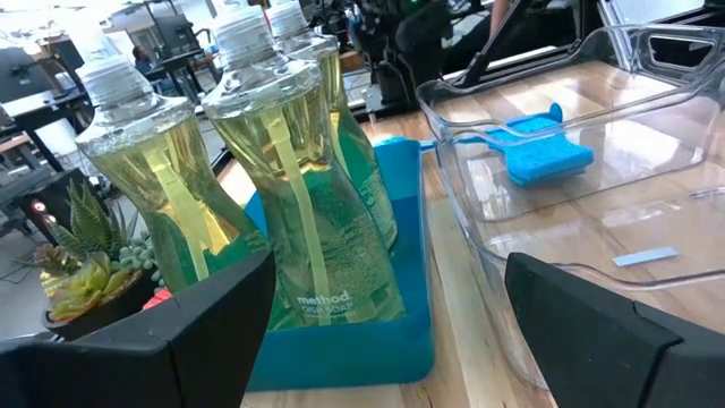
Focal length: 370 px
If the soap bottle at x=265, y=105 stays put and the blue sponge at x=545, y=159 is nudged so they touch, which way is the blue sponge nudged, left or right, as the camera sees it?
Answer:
left
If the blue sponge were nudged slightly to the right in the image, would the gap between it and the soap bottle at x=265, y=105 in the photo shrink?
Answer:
no
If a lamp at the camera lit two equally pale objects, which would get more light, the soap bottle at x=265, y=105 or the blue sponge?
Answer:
the soap bottle
